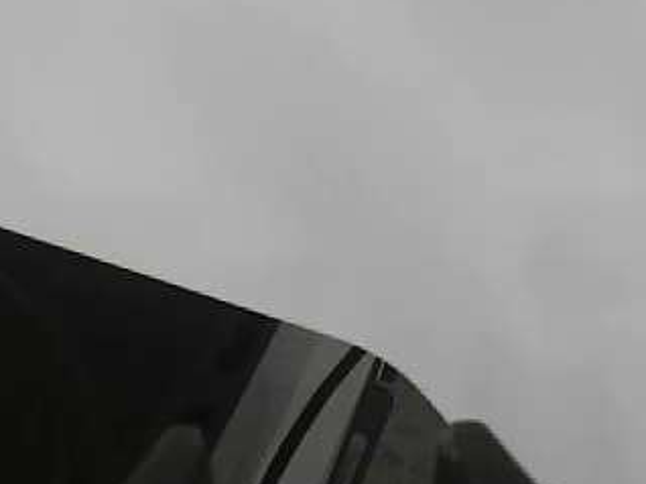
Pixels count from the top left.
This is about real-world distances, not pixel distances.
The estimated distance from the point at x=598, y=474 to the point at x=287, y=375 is 42.5 cm.
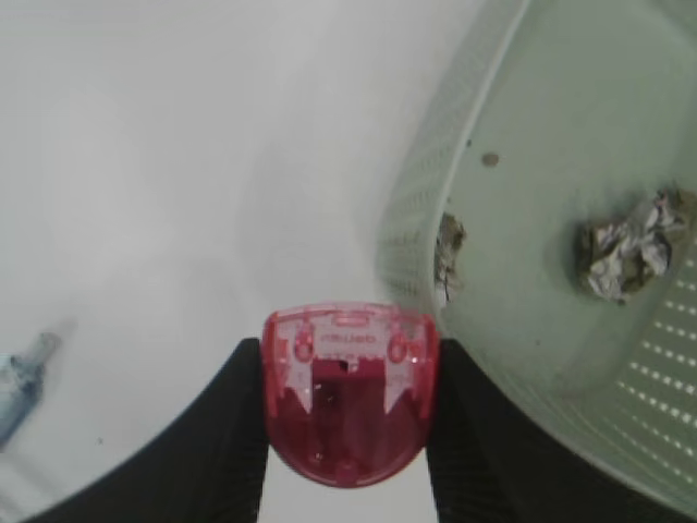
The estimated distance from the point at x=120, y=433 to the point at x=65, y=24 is 15.0 cm.
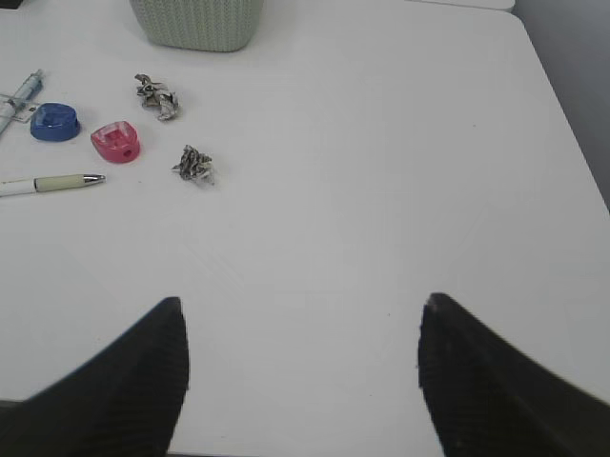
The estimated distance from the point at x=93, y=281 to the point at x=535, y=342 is 34.7 cm.
